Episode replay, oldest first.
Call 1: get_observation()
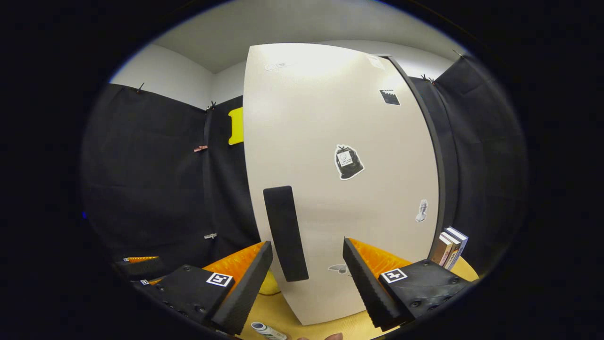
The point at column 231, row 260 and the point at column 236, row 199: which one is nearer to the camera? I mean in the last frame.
the point at column 231, row 260
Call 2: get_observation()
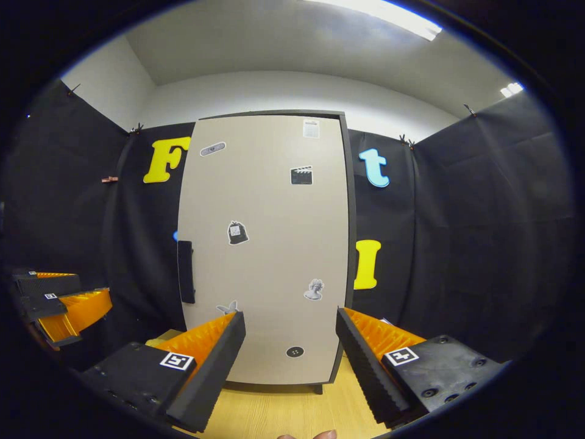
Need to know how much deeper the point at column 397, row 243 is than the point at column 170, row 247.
around 21.7 centimetres
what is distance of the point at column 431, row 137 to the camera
around 84.8 centimetres
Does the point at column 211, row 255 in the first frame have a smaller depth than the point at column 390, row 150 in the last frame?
yes
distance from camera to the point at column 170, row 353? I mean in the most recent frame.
around 6.1 centimetres
